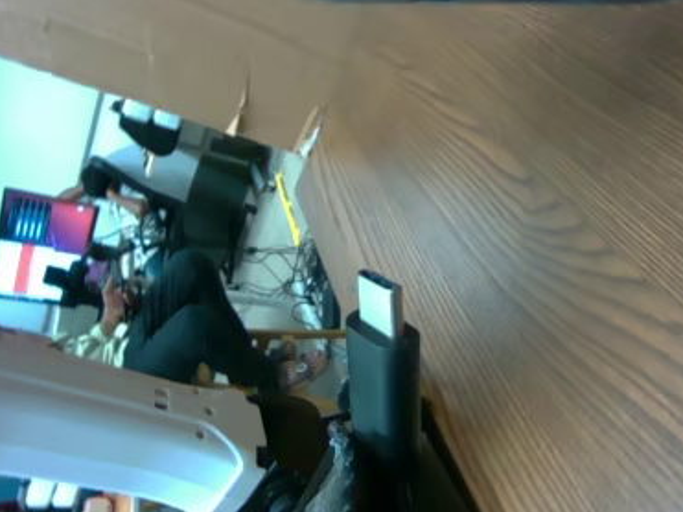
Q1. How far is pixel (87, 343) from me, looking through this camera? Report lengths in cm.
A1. 229.0

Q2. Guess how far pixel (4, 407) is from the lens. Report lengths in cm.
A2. 29.9

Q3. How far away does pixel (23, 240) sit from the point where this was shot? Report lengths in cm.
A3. 300.8

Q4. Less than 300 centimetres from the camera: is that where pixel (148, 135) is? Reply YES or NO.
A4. YES

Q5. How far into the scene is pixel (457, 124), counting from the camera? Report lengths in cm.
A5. 54.9

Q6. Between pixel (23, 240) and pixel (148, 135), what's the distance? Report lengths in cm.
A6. 192.3

